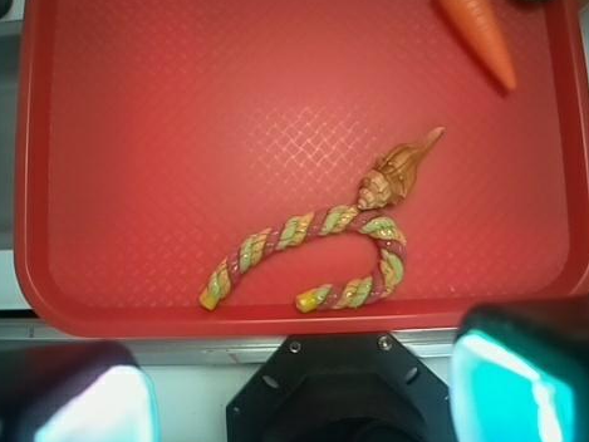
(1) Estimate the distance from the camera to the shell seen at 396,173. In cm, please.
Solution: 28.1 centimeters
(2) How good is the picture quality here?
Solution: It's a little soft and hazy, but the things in the middle are still easy to make out.
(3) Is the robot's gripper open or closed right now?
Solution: It's open
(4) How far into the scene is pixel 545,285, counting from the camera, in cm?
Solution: 28.4 centimeters
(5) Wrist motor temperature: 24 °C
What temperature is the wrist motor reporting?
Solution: 24 °C
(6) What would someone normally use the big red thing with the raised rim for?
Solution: It's a tray, normally used for carrying or holding things such as food.
